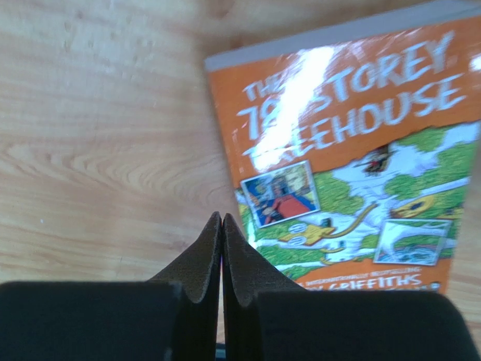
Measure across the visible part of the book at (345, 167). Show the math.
Physical size ≈ 13.1 cm
Endpoints: (235, 193), (478, 137)
Size in pixels = √((478 − 235)² + (193 − 137)²) = 249 px
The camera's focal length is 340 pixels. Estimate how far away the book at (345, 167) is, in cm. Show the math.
Distance from the camera = focal length × physical size / size in pixels = 340 × 13.1 / 249 = 17.9 cm
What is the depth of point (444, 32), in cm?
14.7
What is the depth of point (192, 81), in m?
0.181
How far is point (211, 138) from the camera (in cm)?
20.1
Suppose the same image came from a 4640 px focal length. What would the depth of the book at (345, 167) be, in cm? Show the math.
Distance from the camera = focal length × physical size / size in pixels = 4640 × 13.1 / 249 = 244.1 cm
